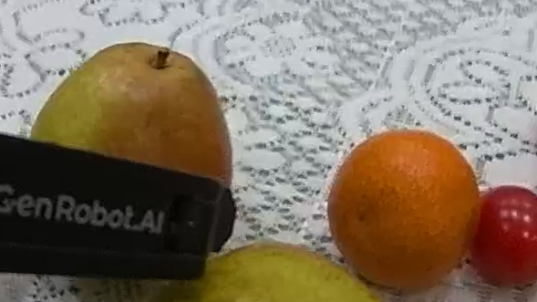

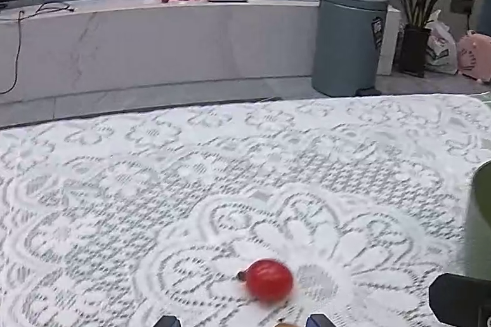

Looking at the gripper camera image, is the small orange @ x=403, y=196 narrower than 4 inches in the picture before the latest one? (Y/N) Y
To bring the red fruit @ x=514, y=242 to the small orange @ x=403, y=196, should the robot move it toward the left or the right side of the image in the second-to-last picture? left
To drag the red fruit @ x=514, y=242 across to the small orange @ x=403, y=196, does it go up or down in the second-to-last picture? up
